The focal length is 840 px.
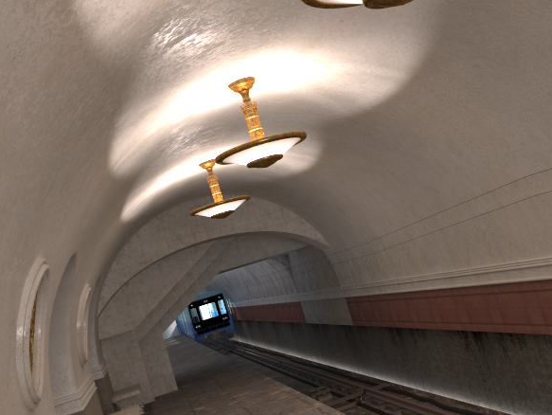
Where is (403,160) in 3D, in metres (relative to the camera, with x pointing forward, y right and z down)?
(11.46, 1.76, -0.64)

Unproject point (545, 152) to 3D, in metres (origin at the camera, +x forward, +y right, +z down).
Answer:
(8.39, 2.74, -0.56)

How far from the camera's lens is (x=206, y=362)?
84.6 ft

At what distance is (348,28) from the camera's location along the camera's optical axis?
25.2 ft

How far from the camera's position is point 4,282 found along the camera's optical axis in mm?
5671

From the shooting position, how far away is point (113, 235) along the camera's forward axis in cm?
1399

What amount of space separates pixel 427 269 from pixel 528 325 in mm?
3148

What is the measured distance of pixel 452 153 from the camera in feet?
33.4

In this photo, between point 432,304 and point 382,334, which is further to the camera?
point 382,334

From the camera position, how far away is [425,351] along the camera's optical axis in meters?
15.1

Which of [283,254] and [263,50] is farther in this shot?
[283,254]

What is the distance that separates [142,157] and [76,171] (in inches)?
120

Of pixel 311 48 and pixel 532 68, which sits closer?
pixel 532 68

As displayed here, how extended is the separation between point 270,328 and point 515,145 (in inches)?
1002

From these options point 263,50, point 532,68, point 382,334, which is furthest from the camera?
point 382,334

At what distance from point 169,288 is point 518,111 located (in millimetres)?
12066

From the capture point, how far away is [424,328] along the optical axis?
14490mm

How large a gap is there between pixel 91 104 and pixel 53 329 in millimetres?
5856

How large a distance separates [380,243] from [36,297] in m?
8.81

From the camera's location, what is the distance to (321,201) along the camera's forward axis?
1626cm

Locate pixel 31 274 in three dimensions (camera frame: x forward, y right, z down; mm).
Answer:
(6732, -1918, 524)

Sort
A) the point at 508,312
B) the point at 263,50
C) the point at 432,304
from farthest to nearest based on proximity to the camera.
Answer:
1. the point at 432,304
2. the point at 508,312
3. the point at 263,50

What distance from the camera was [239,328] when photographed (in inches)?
1766
